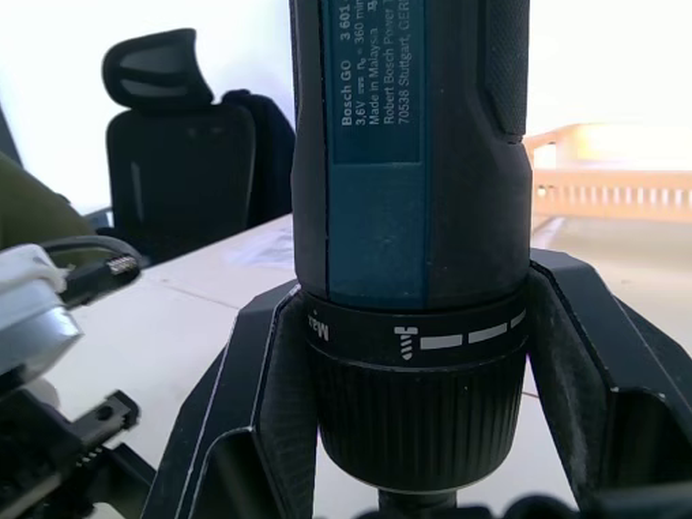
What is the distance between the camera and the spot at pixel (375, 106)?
roughly 7.0 cm
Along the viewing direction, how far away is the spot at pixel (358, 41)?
roughly 6.9 cm
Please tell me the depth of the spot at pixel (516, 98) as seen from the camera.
roughly 7.4 cm
